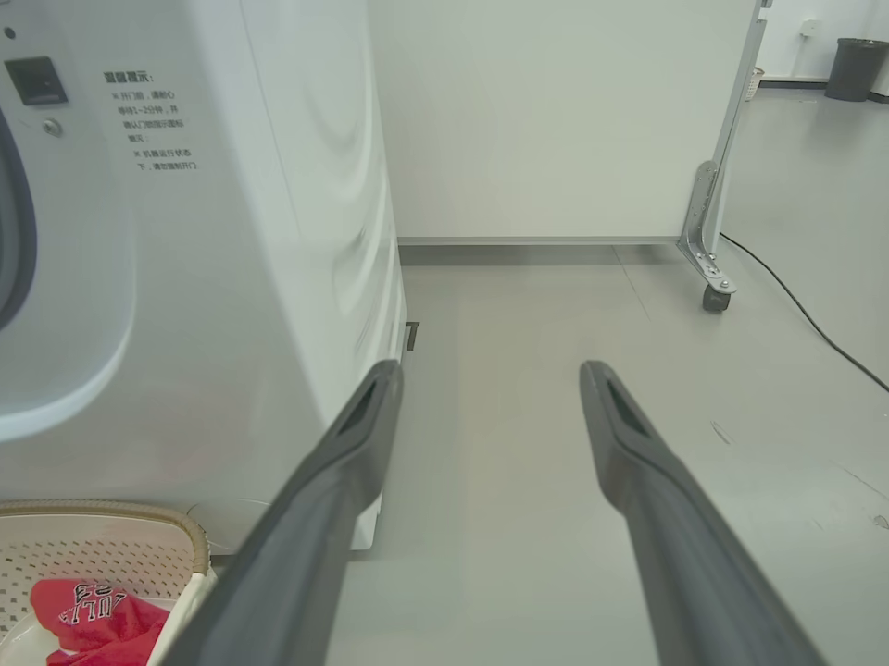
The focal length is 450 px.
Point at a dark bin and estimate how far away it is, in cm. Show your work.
Pixel: (857, 65)
Edges: (832, 63), (878, 74)
Size in the image = √((878 - 832)² + (74 - 63)²) = 47 px
Actual size ≈ 26.9 cm
Depth = focal length × actual size / size in the image = 450 × 26.9 / 47 = 257.6 cm
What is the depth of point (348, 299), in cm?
43.8
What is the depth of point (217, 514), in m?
0.417
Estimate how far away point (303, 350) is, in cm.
30.6
